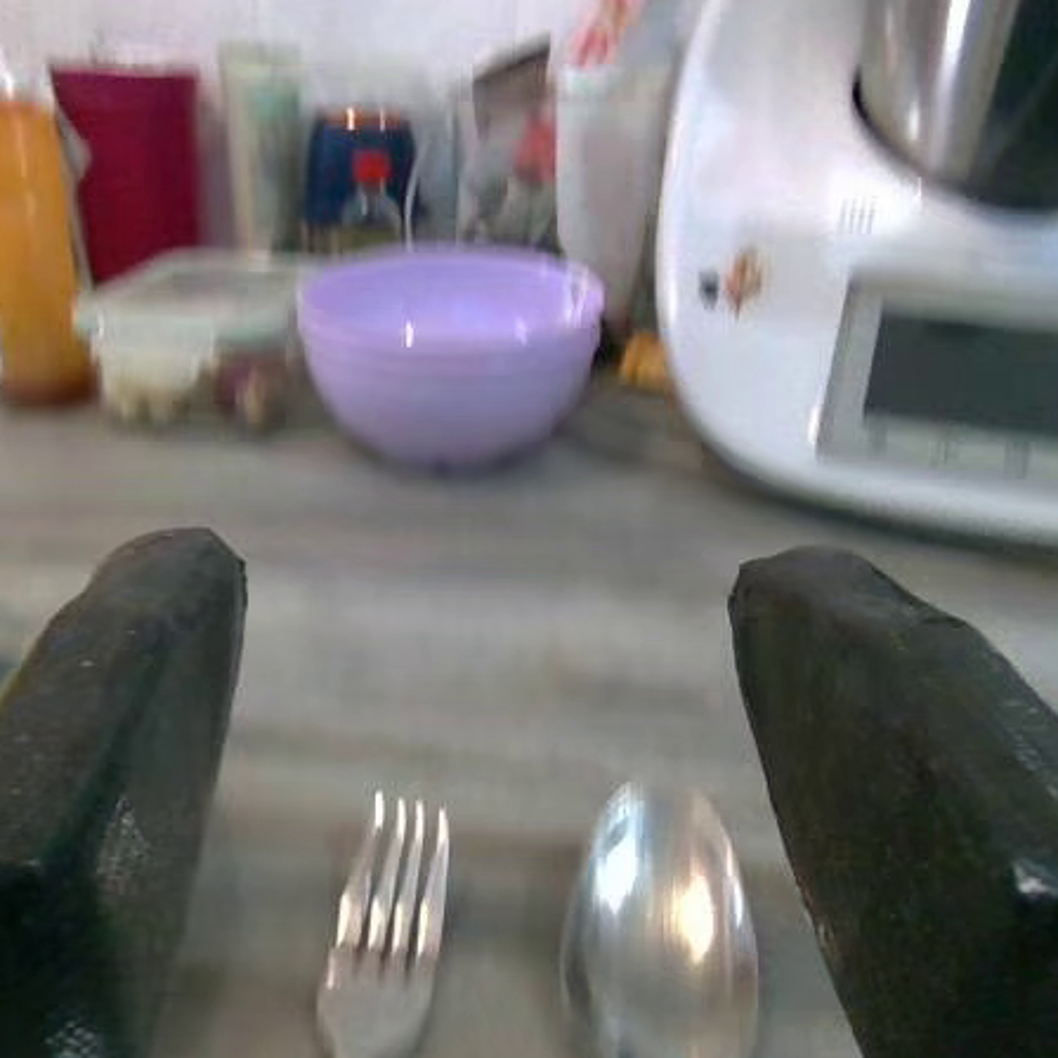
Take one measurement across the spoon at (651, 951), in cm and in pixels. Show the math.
Actual span: about 4.1 cm
Endpoints: (563, 951), (756, 951)
Span in the image = 756 - 563 = 193 px
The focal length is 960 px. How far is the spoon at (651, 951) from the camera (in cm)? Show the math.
Distance from the camera = focal length * actual span / span in the image = 960 * 4.1 / 193 = 20.4 cm
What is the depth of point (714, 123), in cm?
44.6
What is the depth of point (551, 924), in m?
0.22
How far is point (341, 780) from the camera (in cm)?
26.2
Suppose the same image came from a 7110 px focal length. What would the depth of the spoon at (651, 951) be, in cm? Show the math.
Distance from the camera = focal length * actual span / span in the image = 7110 * 4.1 / 193 = 151.0 cm
